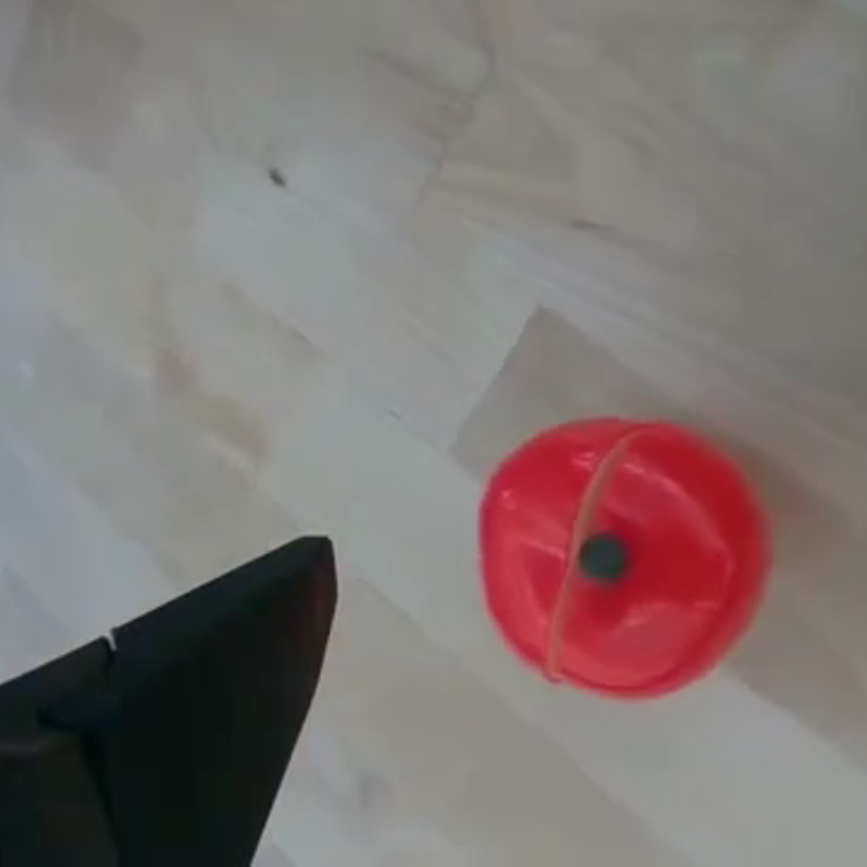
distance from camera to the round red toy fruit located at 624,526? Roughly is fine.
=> Roughly 14 centimeters.
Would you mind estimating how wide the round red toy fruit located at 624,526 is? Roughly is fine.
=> It's about 5 centimeters across.
